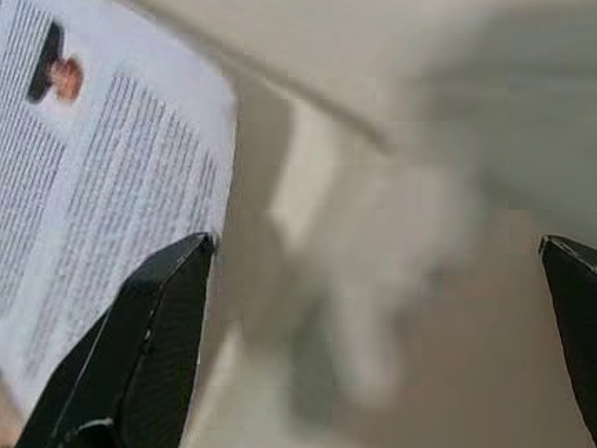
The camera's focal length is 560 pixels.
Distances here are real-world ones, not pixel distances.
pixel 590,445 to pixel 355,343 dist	5 centimeters
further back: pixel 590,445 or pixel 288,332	Pixel 288,332
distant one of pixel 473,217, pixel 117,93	Pixel 117,93
